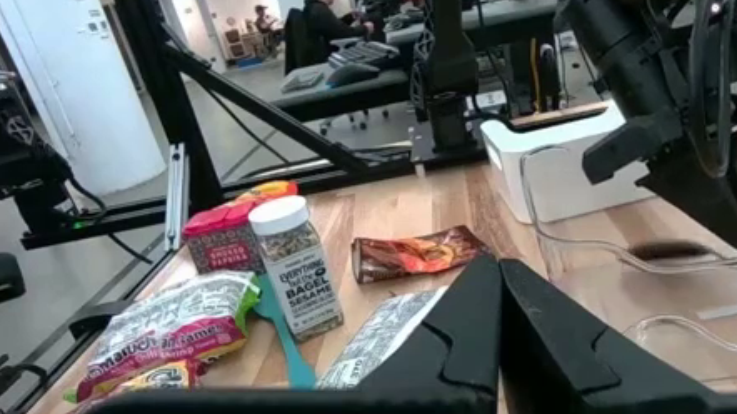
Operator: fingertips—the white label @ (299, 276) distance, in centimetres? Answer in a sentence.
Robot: The gap from the gripper tips to the white label @ (299, 276) is around 34.3 centimetres.
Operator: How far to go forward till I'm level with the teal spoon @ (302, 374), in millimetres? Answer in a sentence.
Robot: Projected onto the approach axis, the distance from the fingertips to the teal spoon @ (302, 374) comes to 225 millimetres.
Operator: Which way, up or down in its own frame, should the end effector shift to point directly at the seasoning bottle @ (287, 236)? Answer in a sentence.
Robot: In gripper coordinates, the vertical direction toward the seasoning bottle @ (287, 236) is down.
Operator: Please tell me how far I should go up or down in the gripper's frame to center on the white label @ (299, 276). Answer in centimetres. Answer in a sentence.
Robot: The up/down offset of the white label @ (299, 276) from the tool axis, in the tool frame, is 15.7 centimetres down.
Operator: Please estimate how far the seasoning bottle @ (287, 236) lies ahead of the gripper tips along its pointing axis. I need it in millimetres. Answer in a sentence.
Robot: Along where the gripper points, the separation between its tips and the seasoning bottle @ (287, 236) is 273 millimetres.
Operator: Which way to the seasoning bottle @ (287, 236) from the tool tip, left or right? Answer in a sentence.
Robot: In the photo, the seasoning bottle @ (287, 236) is found to the left of the gripper.
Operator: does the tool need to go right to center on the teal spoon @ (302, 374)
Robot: no
